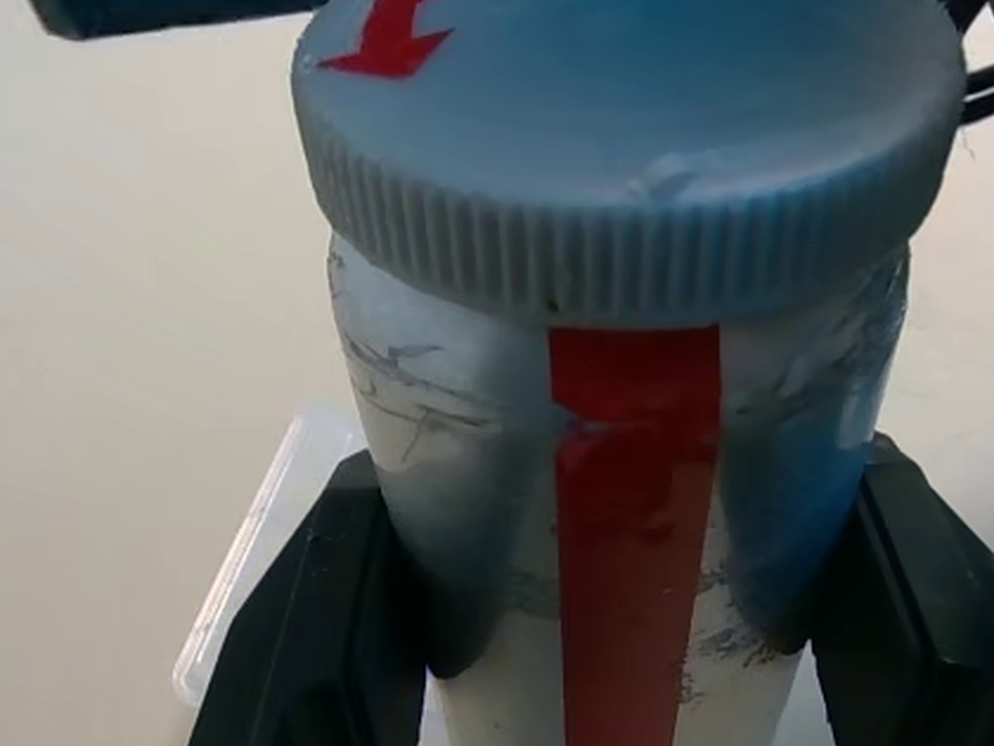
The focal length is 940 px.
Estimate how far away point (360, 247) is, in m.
0.070
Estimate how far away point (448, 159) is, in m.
0.062
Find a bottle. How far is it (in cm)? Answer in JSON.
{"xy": [614, 462], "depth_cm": 7.3}
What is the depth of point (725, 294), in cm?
6.2
